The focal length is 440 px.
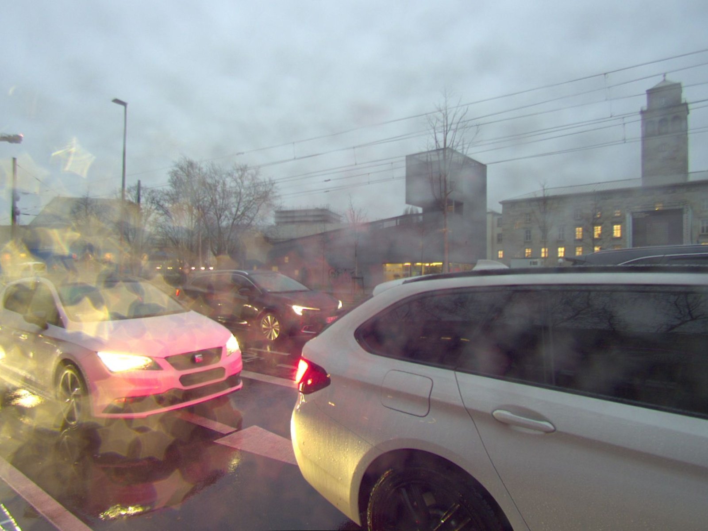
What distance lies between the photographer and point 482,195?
49667mm

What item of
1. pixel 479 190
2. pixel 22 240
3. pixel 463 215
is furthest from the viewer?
pixel 479 190

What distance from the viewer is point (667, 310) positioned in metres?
1.70

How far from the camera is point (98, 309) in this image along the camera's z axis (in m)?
6.41

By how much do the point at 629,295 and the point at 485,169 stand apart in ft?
169

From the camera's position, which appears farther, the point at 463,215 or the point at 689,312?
the point at 463,215

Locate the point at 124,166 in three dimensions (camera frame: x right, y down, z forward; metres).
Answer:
(-10.21, -4.27, 18.86)

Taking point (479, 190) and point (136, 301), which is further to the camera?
point (479, 190)

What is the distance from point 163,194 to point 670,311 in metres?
66.4

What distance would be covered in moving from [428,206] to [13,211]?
37697 millimetres

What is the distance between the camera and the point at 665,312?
67.8 inches

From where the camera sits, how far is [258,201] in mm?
75035

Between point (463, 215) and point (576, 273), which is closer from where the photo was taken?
point (576, 273)

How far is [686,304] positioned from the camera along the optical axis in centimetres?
169

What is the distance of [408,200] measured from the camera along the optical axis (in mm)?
45670

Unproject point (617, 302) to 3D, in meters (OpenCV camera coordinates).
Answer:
(1.02, 0.14, 1.82)

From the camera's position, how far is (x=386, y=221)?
4734cm

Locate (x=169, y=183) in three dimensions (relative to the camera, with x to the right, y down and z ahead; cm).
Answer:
(-2700, -1163, 6264)

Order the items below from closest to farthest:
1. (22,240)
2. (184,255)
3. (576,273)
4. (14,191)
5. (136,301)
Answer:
(576,273), (136,301), (22,240), (14,191), (184,255)

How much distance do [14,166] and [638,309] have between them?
41071 millimetres

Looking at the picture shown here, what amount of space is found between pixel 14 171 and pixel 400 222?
112 ft

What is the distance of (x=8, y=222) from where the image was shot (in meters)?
28.0

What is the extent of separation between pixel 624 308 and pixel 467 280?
62 centimetres
